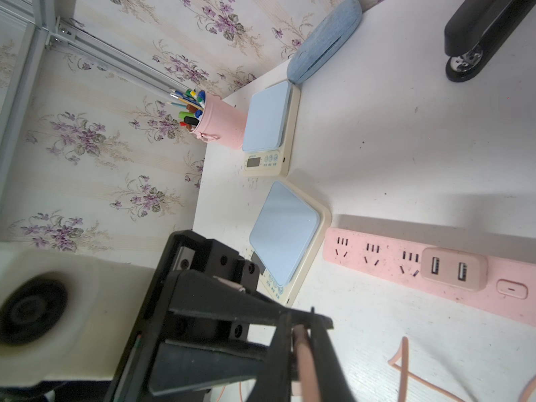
Find the left/right offset of the blue case at pixel <340, 24> relative to the tips of the gripper. In centimeters, please. Digits only. Use signs: + is left.
-6.3
Up or down, going by the wrist camera, to point the end effector at the blue case at pixel <340, 24>?
up
Compute the depth of the blue case at pixel <340, 24> in camera coordinates. In centimeters, please. Digits only.
36.4
